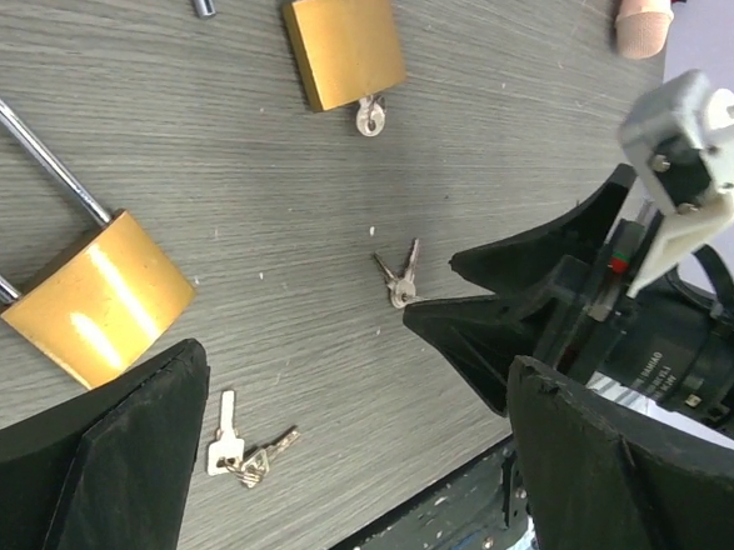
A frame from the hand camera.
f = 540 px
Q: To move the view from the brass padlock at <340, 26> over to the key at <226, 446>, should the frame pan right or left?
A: Left.
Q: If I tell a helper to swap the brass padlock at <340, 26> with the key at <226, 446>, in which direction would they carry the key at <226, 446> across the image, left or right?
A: Right.
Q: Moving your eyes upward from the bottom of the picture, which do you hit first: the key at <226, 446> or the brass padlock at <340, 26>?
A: The key.
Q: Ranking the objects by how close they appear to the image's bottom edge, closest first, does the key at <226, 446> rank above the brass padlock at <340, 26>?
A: Yes.
